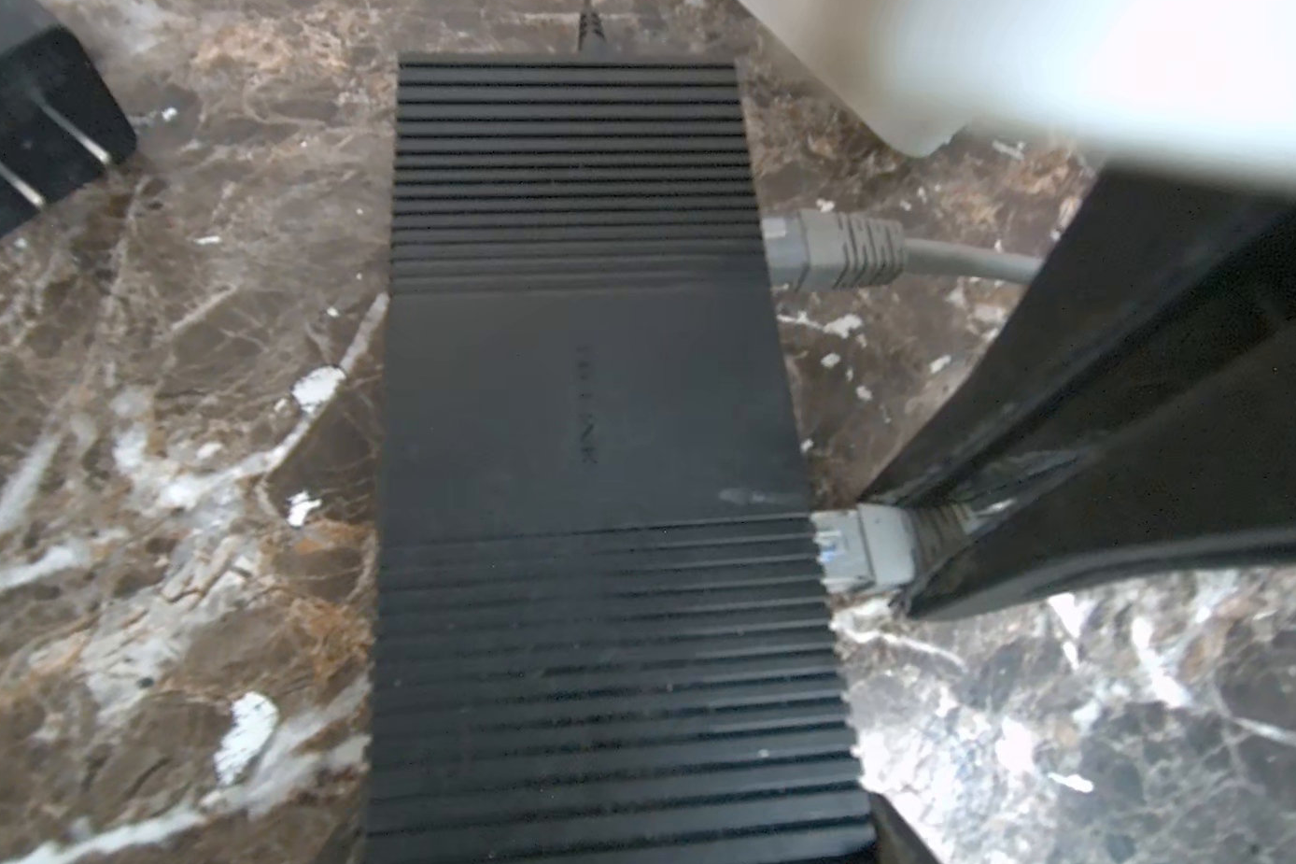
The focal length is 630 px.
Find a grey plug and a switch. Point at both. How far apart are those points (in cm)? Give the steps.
Grey plug: at (853, 543), depth ≈ 10.5 cm
Switch: at (584, 417), depth ≈ 9.9 cm
Offset across the image ≈ 4.9 cm
Depth offset = 10.5 − 9.9 = 0.6 cm
Total distance = √(offset across the image² + depth offset²) = √(4.9² + 0.6²) = 4.9 cm
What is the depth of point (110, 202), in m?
0.13
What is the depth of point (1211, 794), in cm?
13.2
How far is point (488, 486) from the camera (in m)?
0.09
